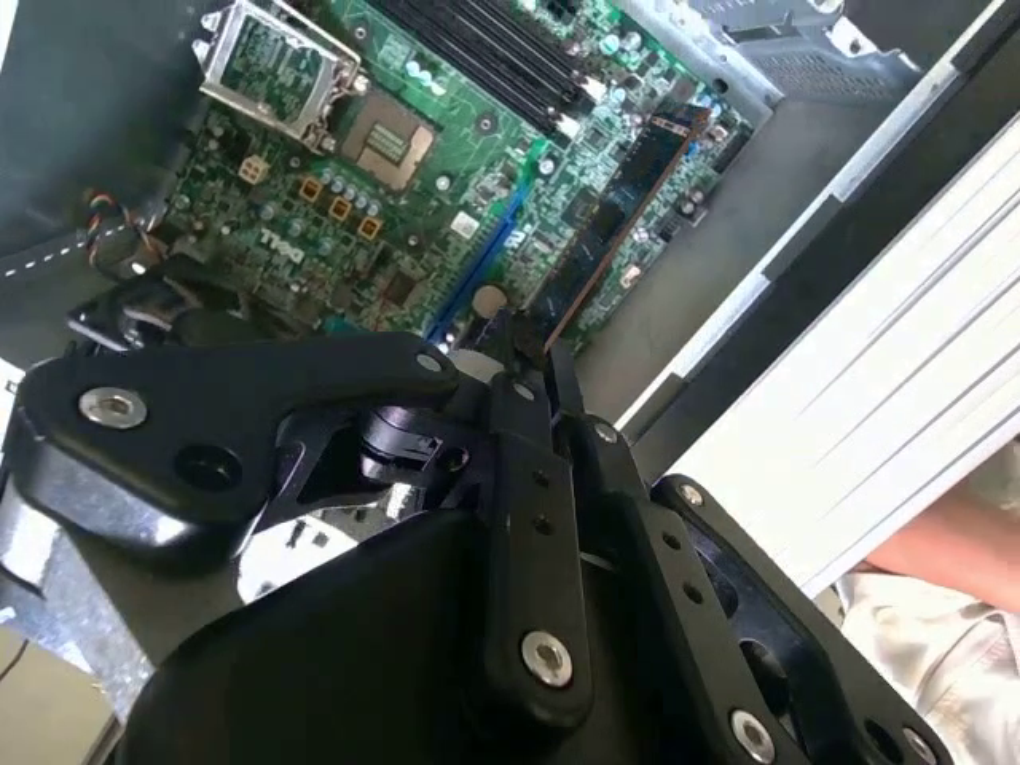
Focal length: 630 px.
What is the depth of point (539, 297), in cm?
15.9
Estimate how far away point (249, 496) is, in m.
0.069
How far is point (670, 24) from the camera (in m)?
0.317
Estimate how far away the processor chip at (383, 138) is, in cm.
31.9
